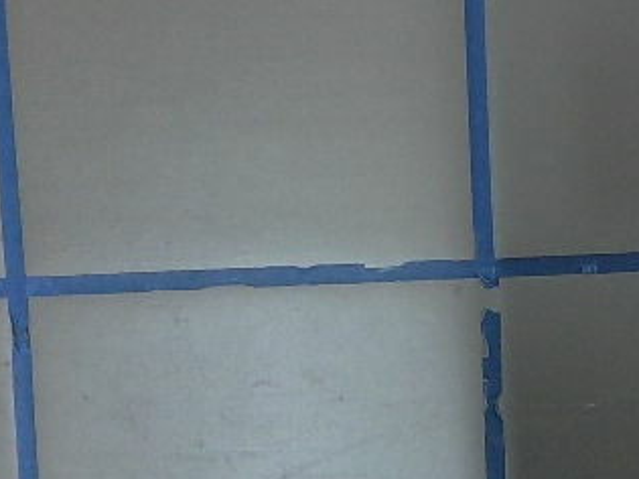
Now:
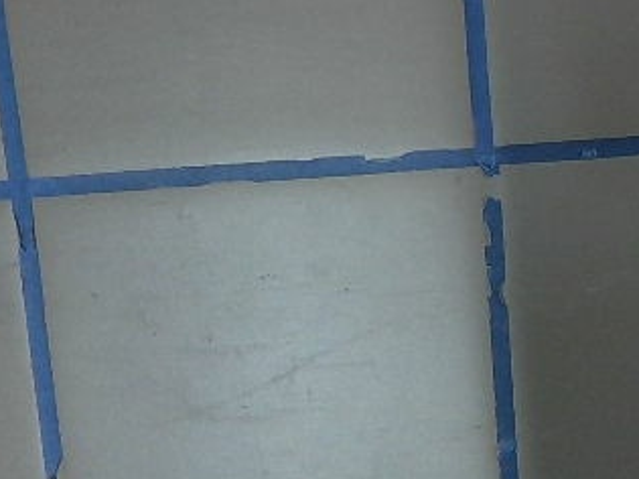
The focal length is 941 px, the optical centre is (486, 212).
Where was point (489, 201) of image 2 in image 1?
[488, 314]
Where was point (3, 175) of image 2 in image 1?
[0, 273]
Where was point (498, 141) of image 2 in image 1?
[498, 253]
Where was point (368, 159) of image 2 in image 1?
[367, 267]
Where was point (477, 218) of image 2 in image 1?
[475, 330]
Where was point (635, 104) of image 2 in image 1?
[637, 221]
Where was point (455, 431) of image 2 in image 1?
out of view
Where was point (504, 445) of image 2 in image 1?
out of view
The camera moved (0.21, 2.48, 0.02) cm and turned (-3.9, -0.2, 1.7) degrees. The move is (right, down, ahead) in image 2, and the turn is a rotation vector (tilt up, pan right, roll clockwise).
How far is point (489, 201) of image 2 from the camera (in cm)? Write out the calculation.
Same point in image 1: (488, 314)
Lens distortion: small
With the camera's turn undone = (488, 314) rotated by (3.9, 0.2, -1.7) degrees = (493, 249)
Parallax in y = 249 - 201 = 48 px
Pixels from centre = 249 - 212 = 37 px
Depth = (focal length * move down - pixels from centre * move ahead) / parallax = (941 * 2.48 - 37 * 0.02) / 48 = (2333.68 - 0.74) / 48 = 2332.94 / 48 = 48.6 cm
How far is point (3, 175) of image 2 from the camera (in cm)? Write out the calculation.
Same point in image 1: (0, 273)
Lens distortion: small
With the camera's turn undone = (0, 273) rotated by (3.9, 0.2, -1.7) degrees = (6, 223)
Parallax in y = 223 - 175 = 48 px
Pixels from centre = 223 - 212 = 11 px
Depth = (focal length * move down - pixels from centre * move ahead) / parallax = (941 * 2.48 - 11 * 0.02) / 48 = (2333.68 - 0.22) / 48 = 2333.46 / 48 = 48.6 cm
